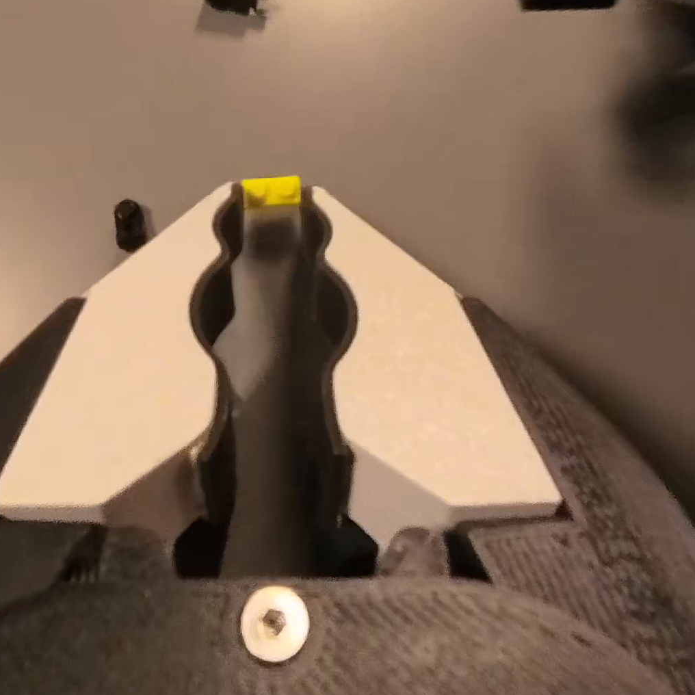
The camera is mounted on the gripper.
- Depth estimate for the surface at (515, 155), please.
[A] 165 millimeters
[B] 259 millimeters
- [A] 165 millimeters
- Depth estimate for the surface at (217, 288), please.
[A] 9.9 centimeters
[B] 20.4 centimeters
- [A] 9.9 centimeters
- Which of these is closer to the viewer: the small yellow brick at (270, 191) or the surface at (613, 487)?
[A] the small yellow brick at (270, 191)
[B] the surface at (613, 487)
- [B] the surface at (613, 487)
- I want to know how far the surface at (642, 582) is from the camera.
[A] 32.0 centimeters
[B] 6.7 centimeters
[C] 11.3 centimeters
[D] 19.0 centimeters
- [B] 6.7 centimeters
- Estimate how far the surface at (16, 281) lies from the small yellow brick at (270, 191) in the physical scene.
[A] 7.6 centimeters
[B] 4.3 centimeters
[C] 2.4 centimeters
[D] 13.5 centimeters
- [A] 7.6 centimeters
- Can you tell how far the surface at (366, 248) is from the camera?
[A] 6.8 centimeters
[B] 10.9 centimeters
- [B] 10.9 centimeters
